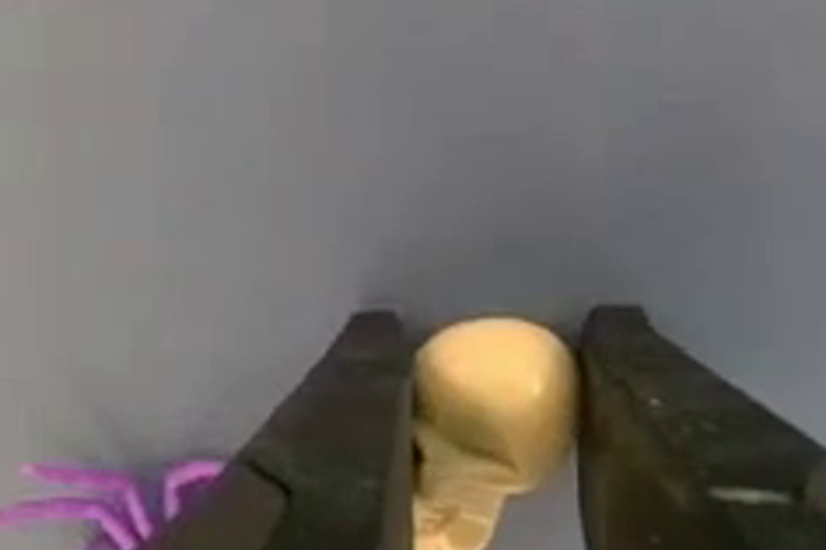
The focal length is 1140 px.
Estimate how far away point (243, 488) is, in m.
0.071
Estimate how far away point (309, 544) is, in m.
0.064
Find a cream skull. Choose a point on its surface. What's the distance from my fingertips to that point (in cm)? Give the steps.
Where the fingertips would meet: pixel (488, 386), depth ~ 10.9 cm
Cream skull: pixel (495, 369), depth ~ 9.5 cm
Forward = object depth - fingertip depth = 9.5 - 10.9 = -1.4 cm
Right of the fingertips ~ -0.1 cm
Down from the fingertips ~ -0.4 cm
Total distance = sqrt(forward**2 + right**2 + down**2) = sqrt((-1.4)**2 + (-0.1)**2 + (-0.4)**2) = 1.5 cm
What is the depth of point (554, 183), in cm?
9.5
